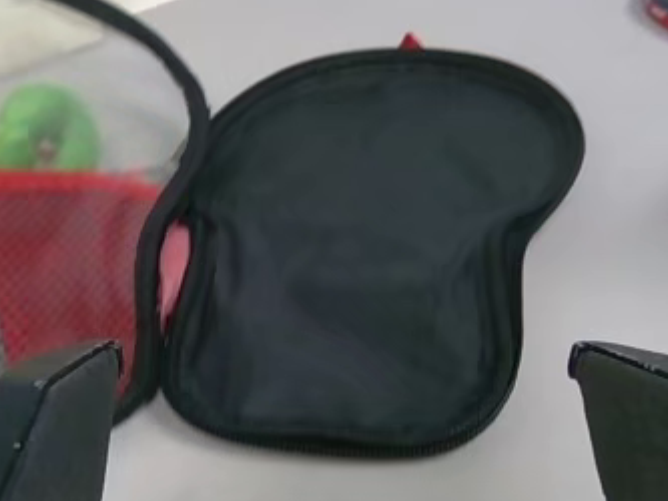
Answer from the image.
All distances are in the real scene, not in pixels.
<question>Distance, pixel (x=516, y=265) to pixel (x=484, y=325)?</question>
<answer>Approx. 3.3 cm</answer>
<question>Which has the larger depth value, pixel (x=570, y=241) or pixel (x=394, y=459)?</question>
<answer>Pixel (x=570, y=241)</answer>
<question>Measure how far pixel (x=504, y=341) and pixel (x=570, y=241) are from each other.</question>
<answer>Approx. 6.9 cm</answer>
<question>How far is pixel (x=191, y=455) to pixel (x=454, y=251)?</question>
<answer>Approx. 12.1 cm</answer>
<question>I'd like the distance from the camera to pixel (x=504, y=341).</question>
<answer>Approx. 25.7 cm</answer>
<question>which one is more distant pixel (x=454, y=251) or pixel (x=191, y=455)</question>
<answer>Pixel (x=454, y=251)</answer>
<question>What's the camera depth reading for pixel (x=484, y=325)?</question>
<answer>Approx. 26.3 cm</answer>
